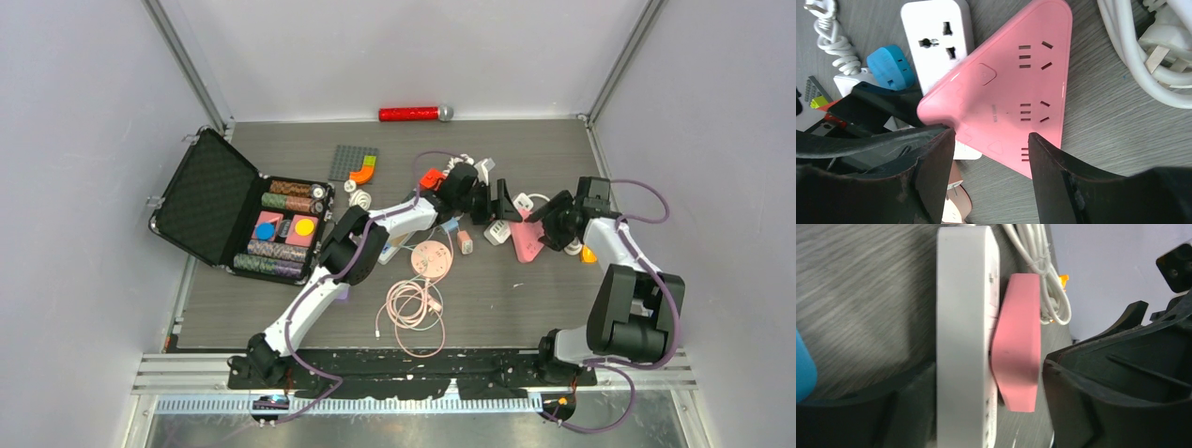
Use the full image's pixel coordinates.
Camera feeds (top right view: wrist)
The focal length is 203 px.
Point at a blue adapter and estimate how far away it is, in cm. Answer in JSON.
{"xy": [889, 67], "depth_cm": 25.3}
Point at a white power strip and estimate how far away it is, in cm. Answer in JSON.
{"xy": [936, 32], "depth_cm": 16.1}
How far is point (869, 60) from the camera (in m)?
0.267
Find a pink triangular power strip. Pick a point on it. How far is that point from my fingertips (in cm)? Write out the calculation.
Where the fingertips would meet: at (990, 135), depth ≈ 14.9 cm
Pink triangular power strip: at (1015, 79), depth ≈ 13.9 cm
Forward = object depth - fingertip depth = 13.9 - 14.9 = -1.0 cm
Right of the fingertips ≈ 1.7 cm
Down from the fingertips ≈ -4.0 cm
Straight-line distance = √(forward² + right² + down²) = √((-1.0)² + 1.7² + (-4.0)²) = 4.5 cm
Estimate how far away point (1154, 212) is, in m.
0.037
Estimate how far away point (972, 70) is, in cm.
14.2
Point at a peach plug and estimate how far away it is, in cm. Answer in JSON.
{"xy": [955, 196], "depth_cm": 31.8}
